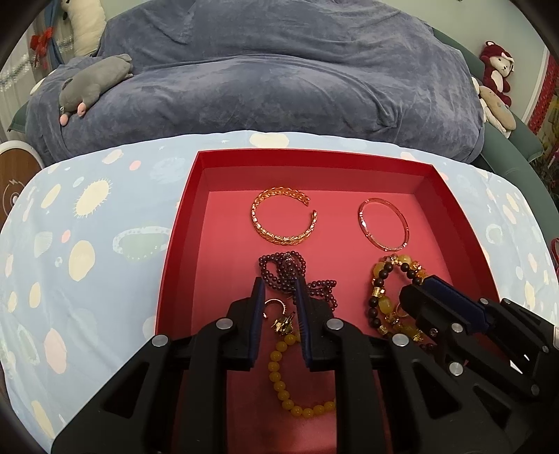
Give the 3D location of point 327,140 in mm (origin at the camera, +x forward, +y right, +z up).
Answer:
(276, 65, 120)

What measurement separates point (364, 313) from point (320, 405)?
76mm

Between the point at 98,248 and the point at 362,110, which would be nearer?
the point at 98,248

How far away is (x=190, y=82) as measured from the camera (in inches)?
21.98

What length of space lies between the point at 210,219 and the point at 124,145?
0.780 feet

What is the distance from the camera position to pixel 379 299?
5.75 inches

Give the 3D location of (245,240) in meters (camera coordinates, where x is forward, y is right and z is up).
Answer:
(0.174, -0.028, -0.011)

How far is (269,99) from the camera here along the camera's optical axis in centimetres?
57.9

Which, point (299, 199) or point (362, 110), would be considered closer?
point (299, 199)

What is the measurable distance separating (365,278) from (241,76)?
2.294 ft

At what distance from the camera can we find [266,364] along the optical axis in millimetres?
121

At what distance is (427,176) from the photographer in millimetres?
194

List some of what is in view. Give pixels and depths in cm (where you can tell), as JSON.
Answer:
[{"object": "red tray", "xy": [181, 245], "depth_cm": 13.2}, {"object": "gold ring", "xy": [275, 308]}]

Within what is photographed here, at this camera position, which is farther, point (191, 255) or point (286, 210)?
point (286, 210)

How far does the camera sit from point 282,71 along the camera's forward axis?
59.1cm

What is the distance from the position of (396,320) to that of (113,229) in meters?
0.272

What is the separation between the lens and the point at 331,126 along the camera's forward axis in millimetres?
655

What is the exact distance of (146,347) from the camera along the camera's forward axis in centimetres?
6.0
